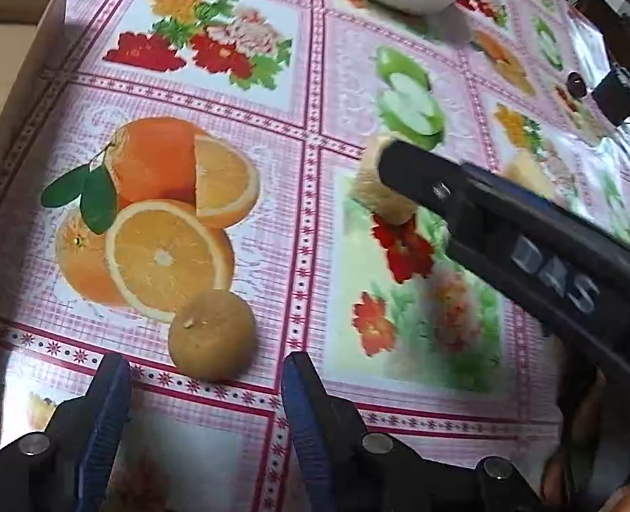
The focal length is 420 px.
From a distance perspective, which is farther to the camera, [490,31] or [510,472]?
[490,31]

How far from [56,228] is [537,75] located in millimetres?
442

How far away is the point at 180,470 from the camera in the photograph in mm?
115

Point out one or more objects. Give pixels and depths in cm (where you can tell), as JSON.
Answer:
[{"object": "dull yellow round fruit", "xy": [213, 332], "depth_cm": 11.7}, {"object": "cardboard tray", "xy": [7, 133]}]

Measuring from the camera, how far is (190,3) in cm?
21.2

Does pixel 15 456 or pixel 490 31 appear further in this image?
pixel 490 31

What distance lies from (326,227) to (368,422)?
0.261ft

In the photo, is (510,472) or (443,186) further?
(443,186)

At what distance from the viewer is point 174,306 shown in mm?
137

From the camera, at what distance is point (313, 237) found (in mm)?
171

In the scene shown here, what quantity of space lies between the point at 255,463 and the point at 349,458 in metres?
0.06

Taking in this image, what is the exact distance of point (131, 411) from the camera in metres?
0.12

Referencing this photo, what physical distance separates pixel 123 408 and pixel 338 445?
0.192ft

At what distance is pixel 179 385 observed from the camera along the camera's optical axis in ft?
0.41

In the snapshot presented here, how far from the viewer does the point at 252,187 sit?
0.559 ft

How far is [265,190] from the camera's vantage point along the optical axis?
172 mm

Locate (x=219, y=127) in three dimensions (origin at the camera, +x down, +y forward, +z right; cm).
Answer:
(-5.7, 17.8, -4.1)

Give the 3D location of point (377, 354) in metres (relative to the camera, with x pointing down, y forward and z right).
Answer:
(0.038, 0.161, 0.026)
